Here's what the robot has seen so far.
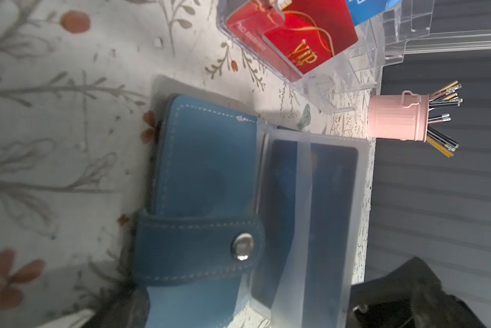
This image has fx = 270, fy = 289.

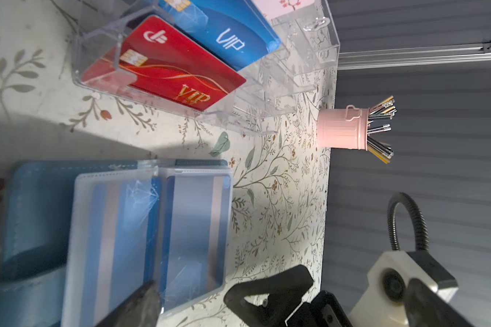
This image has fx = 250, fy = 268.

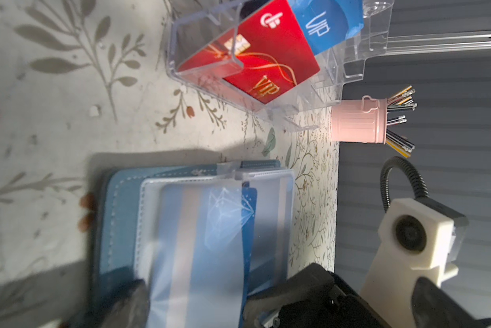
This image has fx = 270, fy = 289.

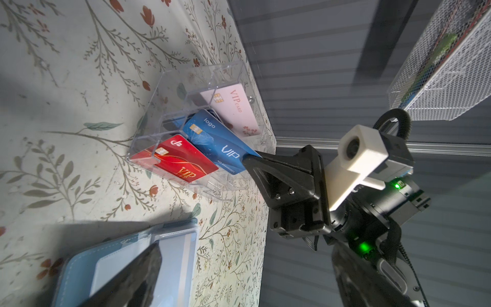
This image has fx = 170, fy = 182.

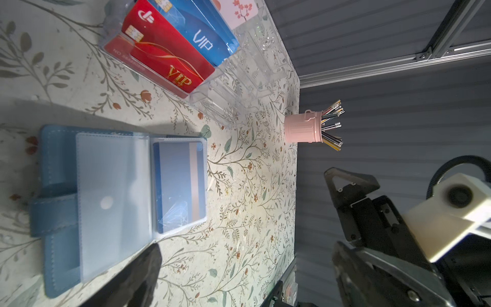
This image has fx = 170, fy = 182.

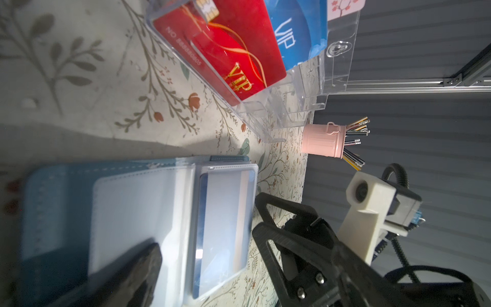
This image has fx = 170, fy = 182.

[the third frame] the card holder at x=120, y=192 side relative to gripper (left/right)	left
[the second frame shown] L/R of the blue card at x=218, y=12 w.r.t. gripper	left
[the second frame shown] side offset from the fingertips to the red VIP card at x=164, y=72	left by 6.7 cm
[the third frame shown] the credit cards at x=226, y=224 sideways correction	left by 2.3 cm
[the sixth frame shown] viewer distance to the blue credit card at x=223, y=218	13.3 cm
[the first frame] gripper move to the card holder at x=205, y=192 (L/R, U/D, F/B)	left by 2.9 cm; up by 2.1 cm; forward by 2.8 cm
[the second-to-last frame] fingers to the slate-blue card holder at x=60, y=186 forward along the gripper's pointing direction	3.0 cm
